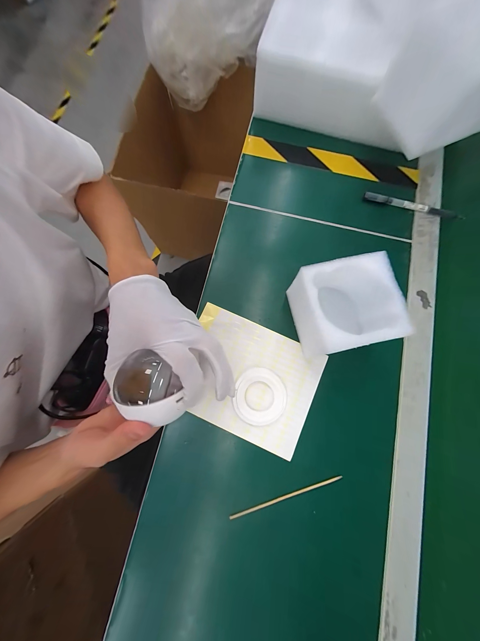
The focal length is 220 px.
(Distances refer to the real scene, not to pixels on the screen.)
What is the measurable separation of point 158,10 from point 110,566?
5.435 feet

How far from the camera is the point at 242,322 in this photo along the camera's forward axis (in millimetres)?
320

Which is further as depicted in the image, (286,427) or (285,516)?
(285,516)

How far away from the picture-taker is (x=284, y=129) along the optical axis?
1.293 feet

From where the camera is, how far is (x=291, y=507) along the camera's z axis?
35.9 cm

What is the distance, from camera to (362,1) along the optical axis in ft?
1.063

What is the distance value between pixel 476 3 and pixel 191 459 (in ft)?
2.329

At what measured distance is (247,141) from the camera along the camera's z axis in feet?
1.282

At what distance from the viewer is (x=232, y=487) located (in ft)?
1.301

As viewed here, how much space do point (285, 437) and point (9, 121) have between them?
0.456m

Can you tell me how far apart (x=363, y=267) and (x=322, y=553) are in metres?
0.398

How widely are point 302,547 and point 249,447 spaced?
0.156 meters

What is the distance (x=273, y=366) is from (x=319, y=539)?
0.877 ft

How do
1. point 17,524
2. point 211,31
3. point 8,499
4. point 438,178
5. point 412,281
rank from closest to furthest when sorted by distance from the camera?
point 8,499 → point 412,281 → point 438,178 → point 17,524 → point 211,31

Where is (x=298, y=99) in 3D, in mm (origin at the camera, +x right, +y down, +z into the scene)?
(99, -374, 369)

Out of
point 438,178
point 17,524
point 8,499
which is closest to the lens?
point 8,499

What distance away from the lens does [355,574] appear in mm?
285

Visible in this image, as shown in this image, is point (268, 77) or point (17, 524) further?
point (17, 524)

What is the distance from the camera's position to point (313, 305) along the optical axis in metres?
0.239

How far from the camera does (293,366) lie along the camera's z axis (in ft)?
1.009

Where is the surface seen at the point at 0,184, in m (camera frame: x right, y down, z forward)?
(-0.210, -0.119, 0.190)

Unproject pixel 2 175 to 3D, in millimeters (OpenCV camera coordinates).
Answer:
(-208, -127, 190)

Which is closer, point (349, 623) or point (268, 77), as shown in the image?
point (349, 623)
